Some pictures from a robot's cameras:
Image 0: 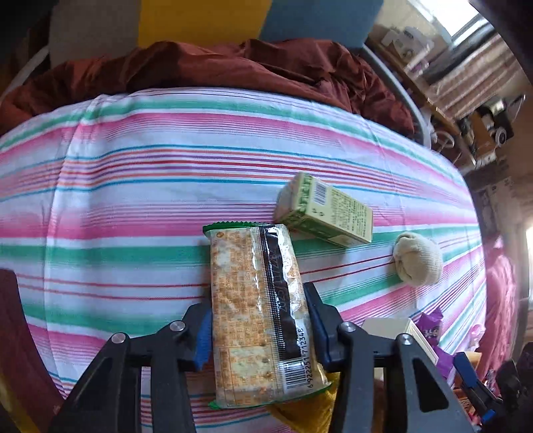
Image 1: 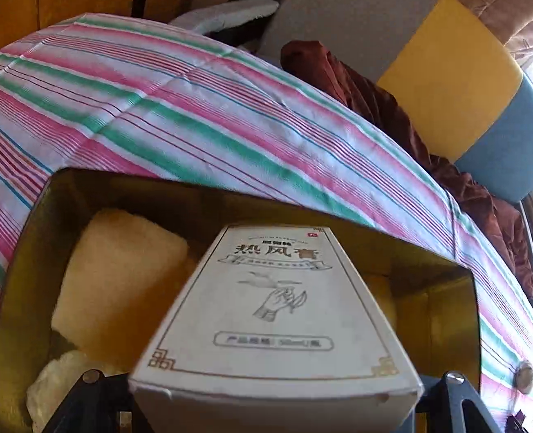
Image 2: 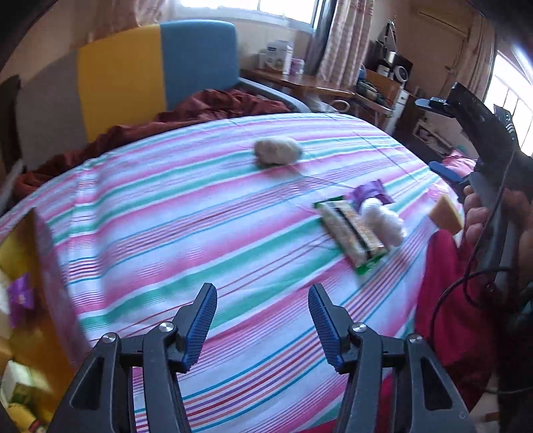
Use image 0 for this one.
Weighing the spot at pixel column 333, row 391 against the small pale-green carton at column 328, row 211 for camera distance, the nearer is the spot at pixel column 333, row 391.
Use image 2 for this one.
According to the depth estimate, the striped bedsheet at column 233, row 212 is 24.8 centimetres from the camera.
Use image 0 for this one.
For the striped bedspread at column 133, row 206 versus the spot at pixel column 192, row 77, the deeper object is the spot at pixel column 192, row 77.
